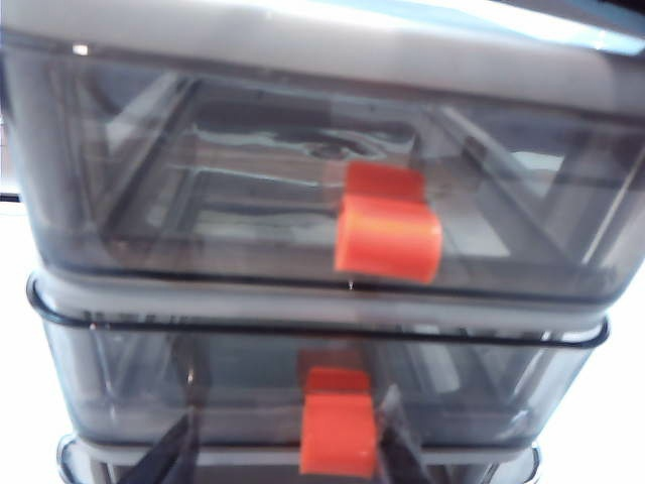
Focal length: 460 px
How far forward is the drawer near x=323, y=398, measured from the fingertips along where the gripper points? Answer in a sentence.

The forward distance from the fingertips along the gripper's pointing direction to the drawer near x=323, y=398 is 0.6 in.

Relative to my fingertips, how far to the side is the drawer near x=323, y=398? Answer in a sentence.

For the fingers to line up with the drawer near x=323, y=398, the hand should shift 0.3 in to the right.

